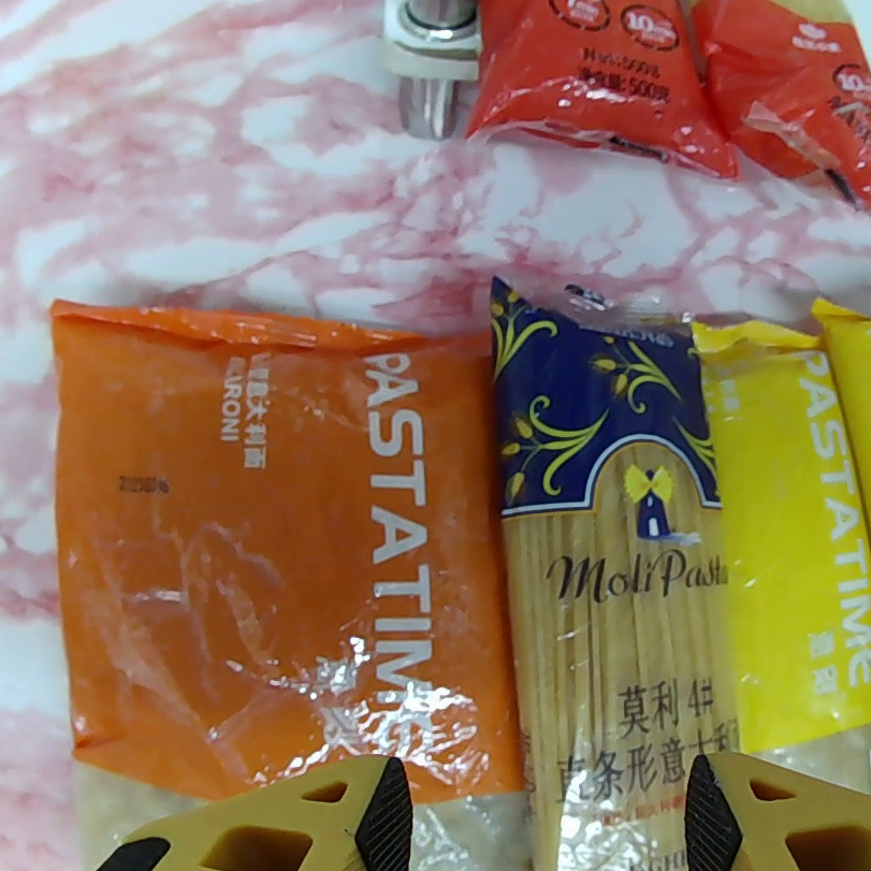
Q: how far are the fingertips from the red pack at 586,60? Answer in inches.
About 7.0 inches
Q: how far are the fingertips from the orange bag at 280,561? Answer in inches.
About 4.4 inches
